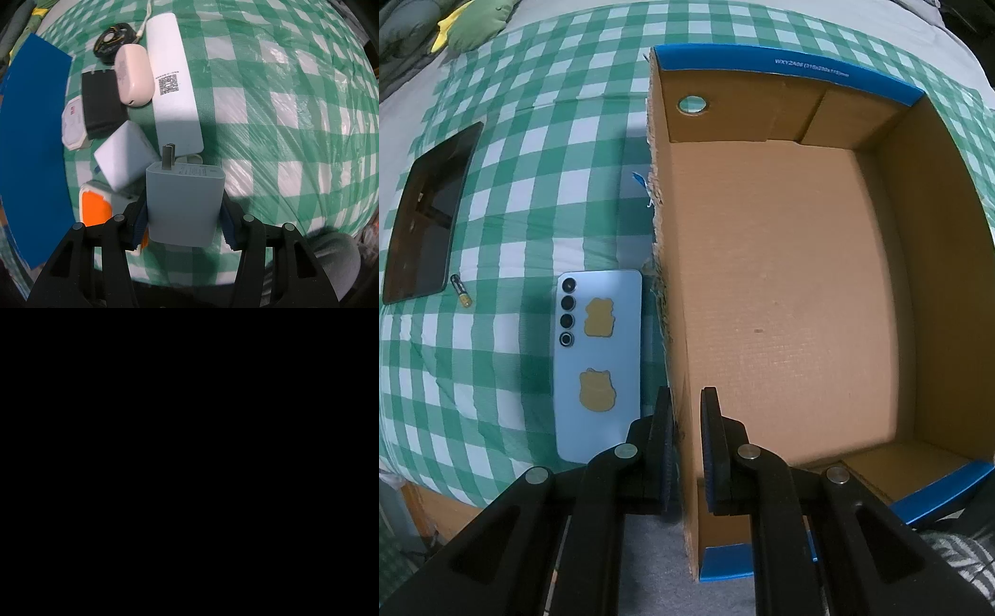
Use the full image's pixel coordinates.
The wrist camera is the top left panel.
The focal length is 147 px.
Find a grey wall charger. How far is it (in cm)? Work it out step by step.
Position in the image: (184, 204)
Endpoints: (146, 190), (221, 202)
Apparent size = sqrt((221 - 146)**2 + (202 - 190)**2) = 76 px
True size ~ 5.1 cm
Distance = focal length * true size / apparent size = 147 * 5.1 / 76 = 9.9 cm
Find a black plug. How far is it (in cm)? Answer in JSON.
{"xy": [101, 104], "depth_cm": 11.2}
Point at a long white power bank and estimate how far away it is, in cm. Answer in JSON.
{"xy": [173, 90], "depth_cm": 12.4}
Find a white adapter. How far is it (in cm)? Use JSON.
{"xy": [125, 154], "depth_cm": 12.0}
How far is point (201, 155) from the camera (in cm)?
12.8
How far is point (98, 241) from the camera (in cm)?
6.2
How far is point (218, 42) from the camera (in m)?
0.12
